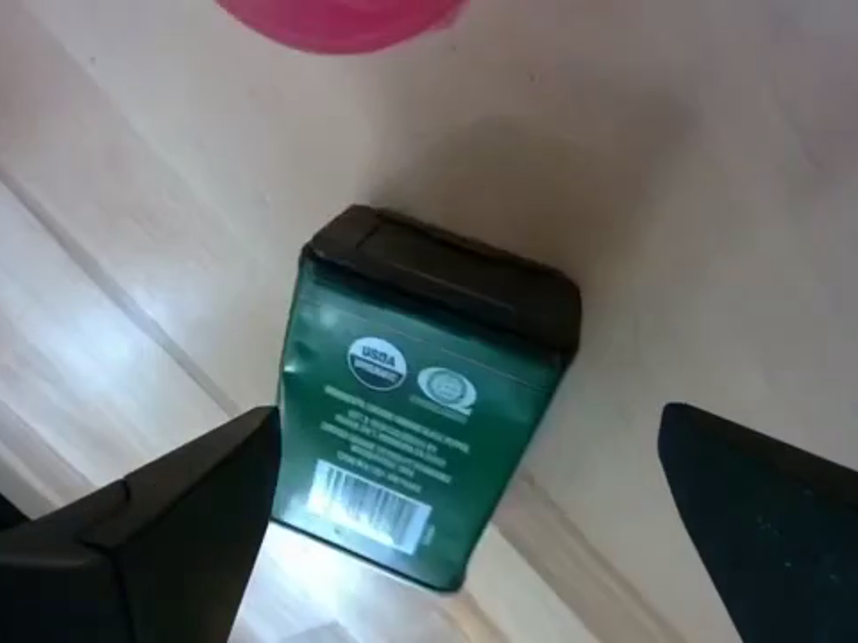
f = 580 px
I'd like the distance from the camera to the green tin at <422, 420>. 0.124 m
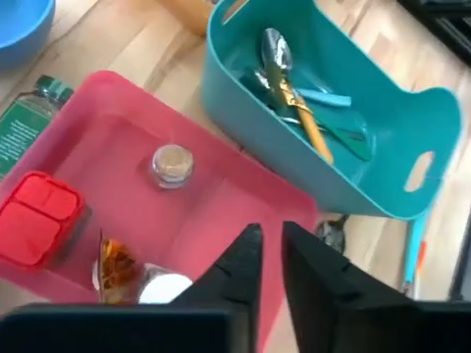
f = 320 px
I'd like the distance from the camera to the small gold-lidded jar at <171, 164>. 0.291 m
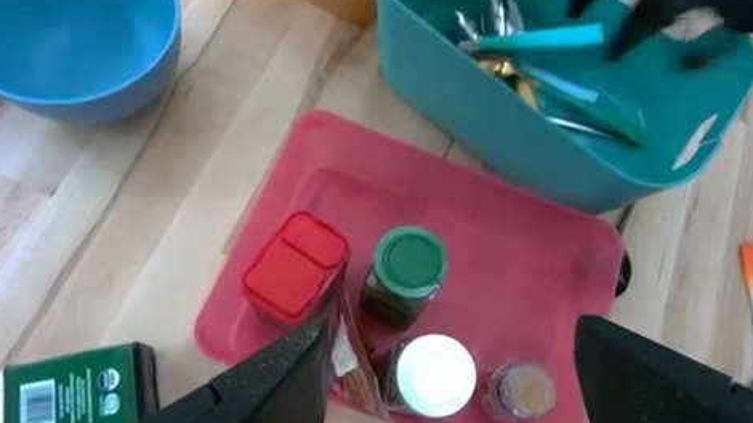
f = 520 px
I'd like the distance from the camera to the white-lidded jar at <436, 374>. 0.284 m
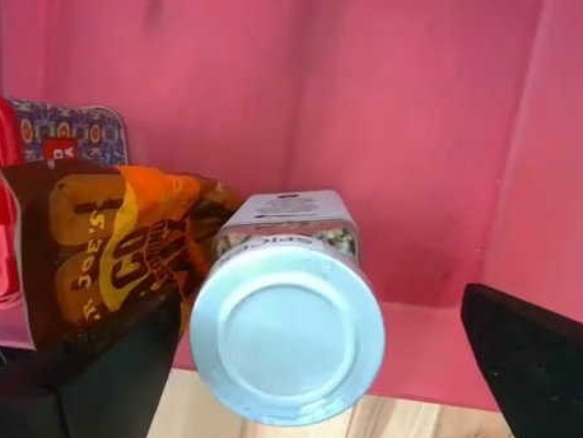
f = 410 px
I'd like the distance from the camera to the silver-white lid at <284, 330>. 0.089 m
